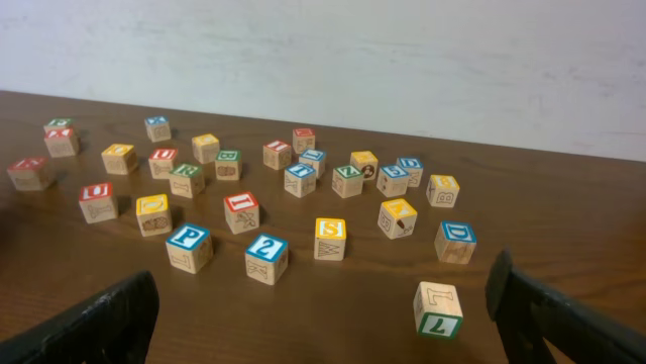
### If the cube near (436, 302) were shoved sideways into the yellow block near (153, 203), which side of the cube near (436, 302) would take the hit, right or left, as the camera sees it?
left

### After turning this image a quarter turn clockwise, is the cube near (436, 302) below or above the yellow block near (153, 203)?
below

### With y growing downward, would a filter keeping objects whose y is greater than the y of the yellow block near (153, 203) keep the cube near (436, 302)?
yes

